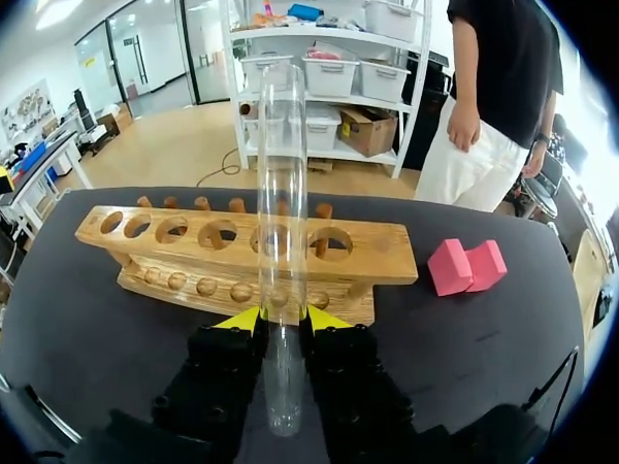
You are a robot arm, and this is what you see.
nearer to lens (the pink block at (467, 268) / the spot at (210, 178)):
pink block at (467, 268)
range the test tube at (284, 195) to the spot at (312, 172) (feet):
4.9
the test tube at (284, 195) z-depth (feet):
0.3
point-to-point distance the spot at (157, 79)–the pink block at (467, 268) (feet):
15.9
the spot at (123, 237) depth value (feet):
0.3
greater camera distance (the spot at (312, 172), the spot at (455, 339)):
spot at (312, 172)
